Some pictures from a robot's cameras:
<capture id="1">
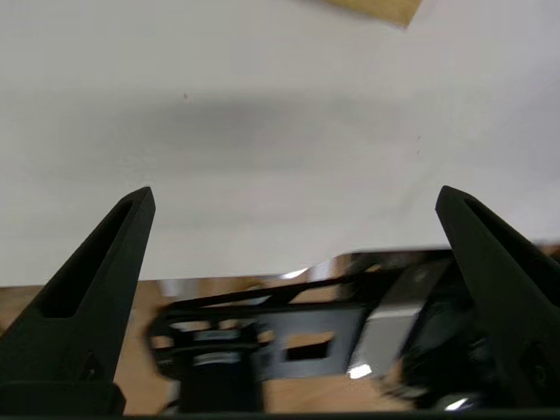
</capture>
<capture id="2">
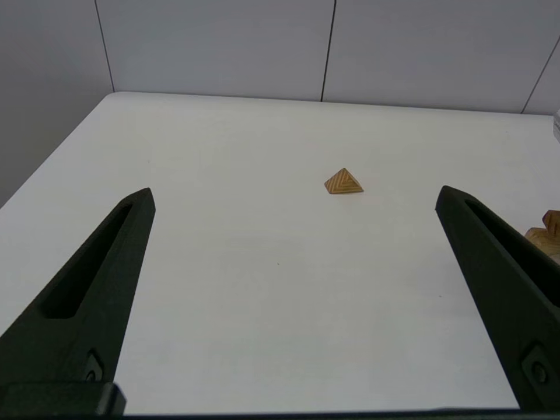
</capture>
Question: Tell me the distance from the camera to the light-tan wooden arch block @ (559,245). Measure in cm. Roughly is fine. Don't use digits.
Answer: Thirty-nine centimetres

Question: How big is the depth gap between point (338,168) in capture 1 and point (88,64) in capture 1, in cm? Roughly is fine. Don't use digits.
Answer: Six centimetres

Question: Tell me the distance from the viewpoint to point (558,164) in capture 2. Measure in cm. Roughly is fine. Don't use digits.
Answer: Sixty centimetres

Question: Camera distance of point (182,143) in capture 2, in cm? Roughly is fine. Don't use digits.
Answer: Fifty-seven centimetres

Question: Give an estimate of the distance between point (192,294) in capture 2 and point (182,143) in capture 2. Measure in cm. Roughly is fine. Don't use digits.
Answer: Twenty-nine centimetres

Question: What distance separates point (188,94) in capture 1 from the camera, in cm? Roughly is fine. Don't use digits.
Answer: Twenty-two centimetres

